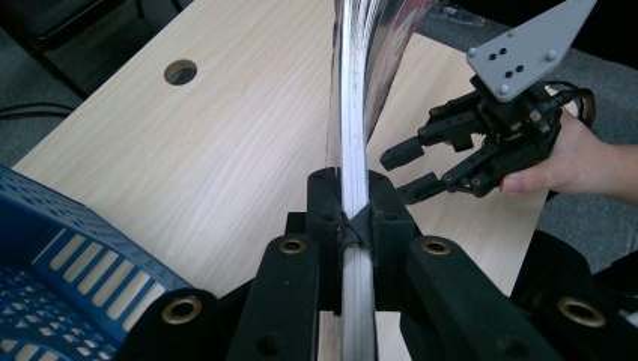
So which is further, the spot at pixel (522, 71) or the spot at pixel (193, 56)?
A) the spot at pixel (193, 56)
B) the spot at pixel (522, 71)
A) the spot at pixel (193, 56)
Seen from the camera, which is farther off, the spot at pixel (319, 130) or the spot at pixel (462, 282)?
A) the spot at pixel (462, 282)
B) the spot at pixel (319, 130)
B) the spot at pixel (319, 130)
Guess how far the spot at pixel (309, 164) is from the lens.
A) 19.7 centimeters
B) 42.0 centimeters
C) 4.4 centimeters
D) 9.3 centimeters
B) 42.0 centimeters
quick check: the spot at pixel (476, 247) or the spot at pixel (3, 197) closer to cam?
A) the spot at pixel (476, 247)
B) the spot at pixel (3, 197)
B) the spot at pixel (3, 197)
